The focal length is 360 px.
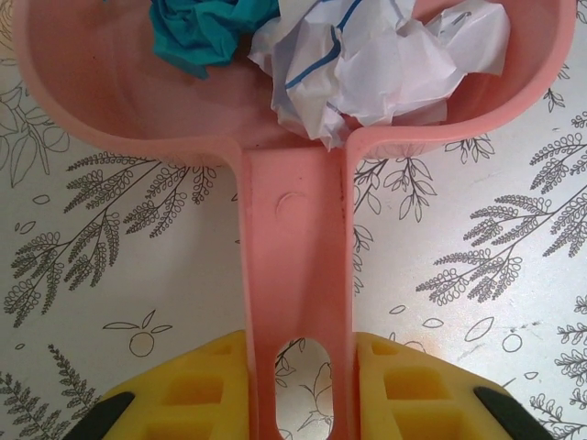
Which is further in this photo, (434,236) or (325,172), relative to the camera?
(434,236)

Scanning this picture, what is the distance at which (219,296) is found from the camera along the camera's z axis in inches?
4.55

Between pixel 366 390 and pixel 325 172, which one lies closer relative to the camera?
pixel 366 390

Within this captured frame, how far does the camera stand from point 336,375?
0.264 ft

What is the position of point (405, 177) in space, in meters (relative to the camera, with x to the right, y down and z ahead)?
(0.035, -0.014, 0.114)

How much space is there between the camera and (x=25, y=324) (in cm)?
11.7

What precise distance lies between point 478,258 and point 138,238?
0.110m

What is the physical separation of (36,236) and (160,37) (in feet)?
0.251

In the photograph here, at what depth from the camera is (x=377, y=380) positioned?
6.7 centimetres

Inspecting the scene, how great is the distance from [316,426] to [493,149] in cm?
10.6

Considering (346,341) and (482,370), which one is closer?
(346,341)

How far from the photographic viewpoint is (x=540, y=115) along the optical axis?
0.113m

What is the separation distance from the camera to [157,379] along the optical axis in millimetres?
68

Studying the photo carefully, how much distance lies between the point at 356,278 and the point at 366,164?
37 mm

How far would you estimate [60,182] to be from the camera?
0.384 feet

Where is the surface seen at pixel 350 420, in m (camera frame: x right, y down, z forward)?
(0.011, 0.042, 0.074)

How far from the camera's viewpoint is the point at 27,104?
0.117 m

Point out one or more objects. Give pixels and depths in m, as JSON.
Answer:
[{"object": "teal scrap", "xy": [197, 33], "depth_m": 0.103}, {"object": "white scrap", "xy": [368, 64], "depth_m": 0.086}]
